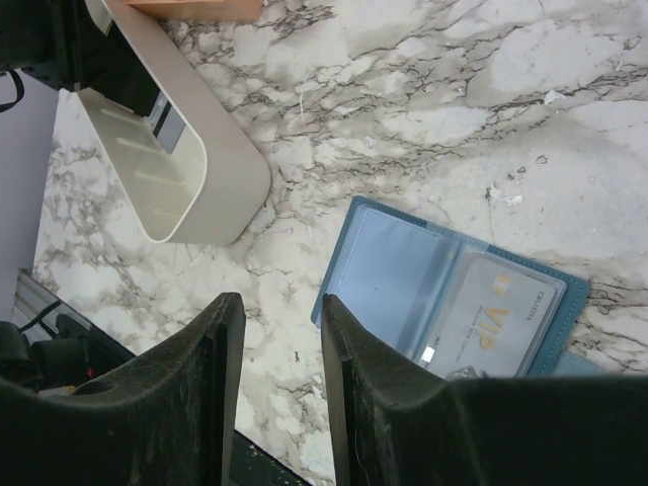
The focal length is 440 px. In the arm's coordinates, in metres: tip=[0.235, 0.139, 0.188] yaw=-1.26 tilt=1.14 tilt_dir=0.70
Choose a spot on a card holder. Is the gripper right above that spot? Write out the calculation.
Card holder: at (417, 277)
Where the gripper would land: (457, 300)
Gap right in the image ≈ -0.024 m
Gap up in the image ≈ 0.015 m
Image right, in the arm's axes = (cos(yaw), sin(yaw)) = (cos(-1.26), sin(-1.26)) = (0.306, -0.952)
Image up, in the arm's axes = (-sin(yaw), cos(yaw)) = (0.952, 0.306)
Move = gap right × image right + gap up × image up = -0.024 × (0.306, -0.952) + 0.015 × (0.952, 0.306) = (0.007, 0.027) m
Target = tip + move = (0.235, 0.139) + (0.007, 0.027) = (0.242, 0.166) m
Length of the move = √(0.007² + 0.027²) = 0.028 m
Lined up (within 0.02 m)? 0.028 ≥ 0.02, so no
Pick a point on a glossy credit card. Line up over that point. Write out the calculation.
Glossy credit card: at (494, 314)
Where the gripper would land: (457, 300)
Gap right in the image ≈ 0.021 m
Gap up in the image ≈ -0.009 m
Image right, in the arm's axes = (cos(yaw), sin(yaw)) = (cos(-1.26), sin(-1.26)) = (0.306, -0.952)
Image up, in the arm's axes = (-sin(yaw), cos(yaw)) = (0.952, 0.306)
Move = gap right × image right + gap up × image up = 0.021 × (0.306, -0.952) + (-0.009) × (0.952, 0.306) = (-0.002, -0.023) m
Target = tip + move = (0.235, 0.139) + (-0.002, -0.023) = (0.233, 0.116) m
Length of the move = √((-0.002)² + (-0.023)²) = 0.023 m
Lined up already (within 0.02 m)? 0.023 ≥ 0.02, so no
